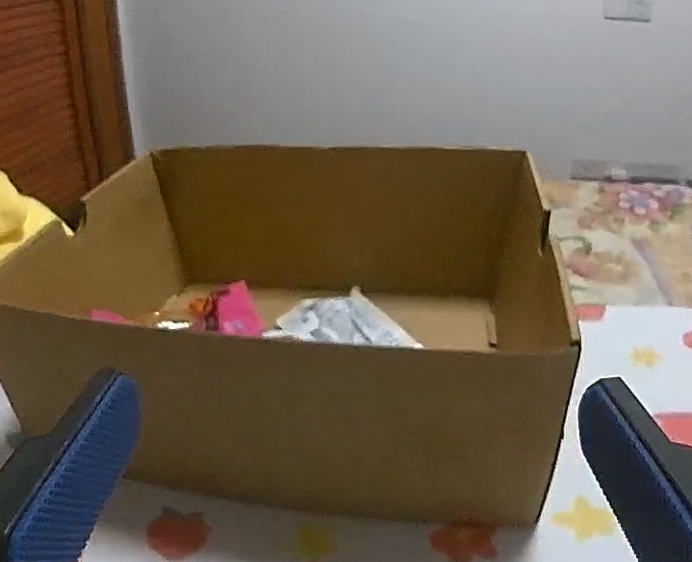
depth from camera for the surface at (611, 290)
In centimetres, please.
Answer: 97.5 cm
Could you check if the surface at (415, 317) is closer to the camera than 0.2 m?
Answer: no
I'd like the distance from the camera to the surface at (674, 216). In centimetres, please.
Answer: 121.2 cm
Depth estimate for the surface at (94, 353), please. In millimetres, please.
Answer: 262 mm
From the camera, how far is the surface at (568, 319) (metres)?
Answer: 0.232 m
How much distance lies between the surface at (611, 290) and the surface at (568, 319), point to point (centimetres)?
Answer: 83.4 cm
